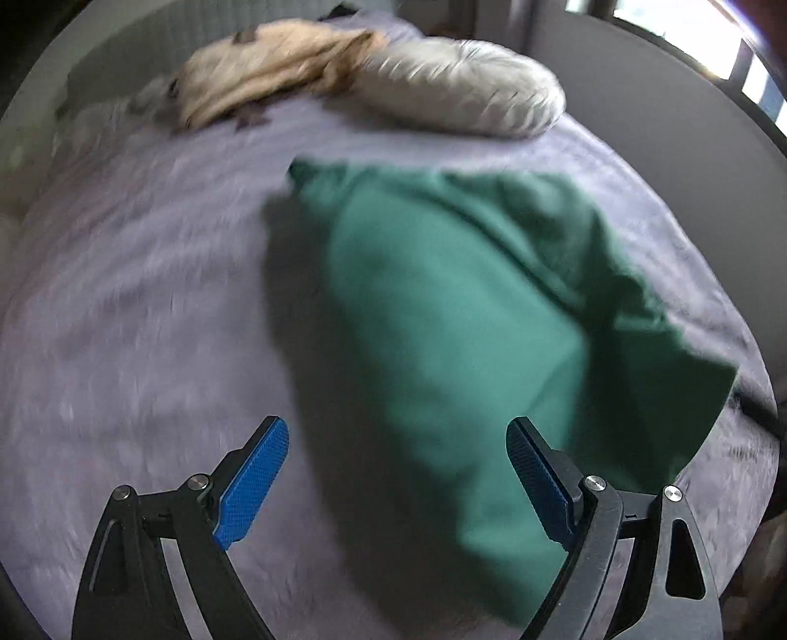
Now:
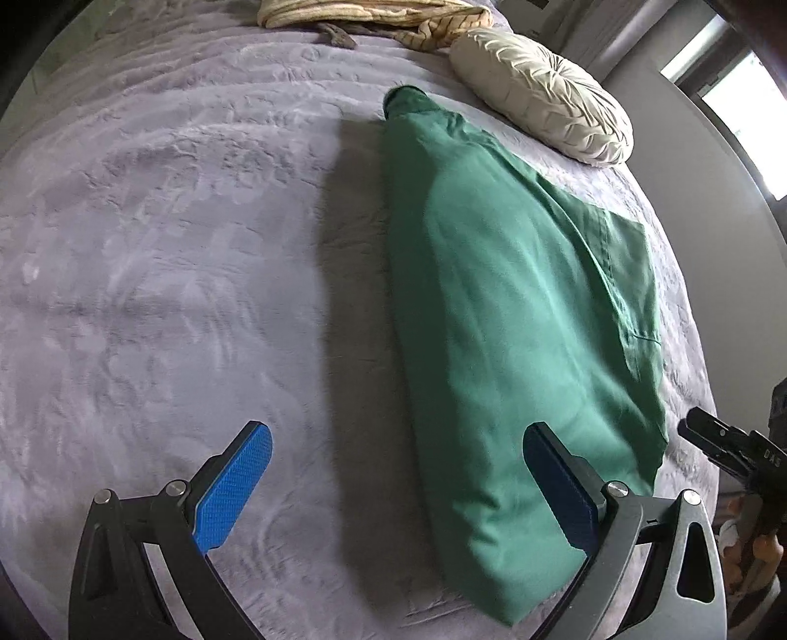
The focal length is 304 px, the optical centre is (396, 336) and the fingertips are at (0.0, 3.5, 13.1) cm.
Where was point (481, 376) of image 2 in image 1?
[414, 399]
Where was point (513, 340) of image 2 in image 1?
[434, 357]
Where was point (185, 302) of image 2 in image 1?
[190, 408]
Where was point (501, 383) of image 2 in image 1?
[433, 399]
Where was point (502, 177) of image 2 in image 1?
[394, 207]
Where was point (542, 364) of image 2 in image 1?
[473, 368]
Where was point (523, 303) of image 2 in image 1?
[438, 317]
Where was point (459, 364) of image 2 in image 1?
[392, 395]
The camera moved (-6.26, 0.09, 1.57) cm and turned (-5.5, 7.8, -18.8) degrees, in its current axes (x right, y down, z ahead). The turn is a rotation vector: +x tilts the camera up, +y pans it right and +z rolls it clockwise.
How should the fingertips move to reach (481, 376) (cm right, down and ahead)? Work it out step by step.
Match in image 1: (414, 399)
Lens distortion: small
With the camera's turn undone = (414, 399) rotated by (5.5, -7.8, 18.8) degrees = (357, 365)
Shift in x = 357 - 481 = -124 px
Pixels from centre = 357 - 396 = -39 px
Depth = (focal length * move right - pixels from centre * move ahead) / shift = (304 * (-6.26) - (-39) * 1.57) / (-124) = (-1903.04 - (-61.23)) / (-124) = -1841.81 / (-124) = 14.9 cm
Right of the camera ~ 4.3 cm
Down from the camera ~ 2.0 cm
Offset = (right, down, depth) - fingertips = (4.3, 2.0, 14.9) - (0.0, 3.5, 13.1) = (4.3, -1.5, 1.8) cm
Is that point where the fingertips would close? no
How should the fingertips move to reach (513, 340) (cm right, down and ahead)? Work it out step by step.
Match in image 1: (434, 357)
Lens distortion: small
With the camera's turn undone = (434, 357) rotated by (5.5, -7.8, 18.8) degrees = (389, 333)
Shift in x = 389 - 513 = -124 px
Pixels from centre = 389 - 396 = -7 px
Depth = (focal length * move right - pixels from centre * move ahead) / shift = (304 * (-6.26) - (-7) * 1.57) / (-124) = (-1903.04 - (-10.99)) / (-124) = -1892.05 / (-124) = 15.3 cm
Right of the camera ~ 6.2 cm
Down from the camera ~ 0.3 cm
Offset = (right, down, depth) - fingertips = (6.2, 0.3, 15.3) - (0.0, 3.5, 13.1) = (6.2, -3.2, 2.2) cm
Is that point where the fingertips would close? no
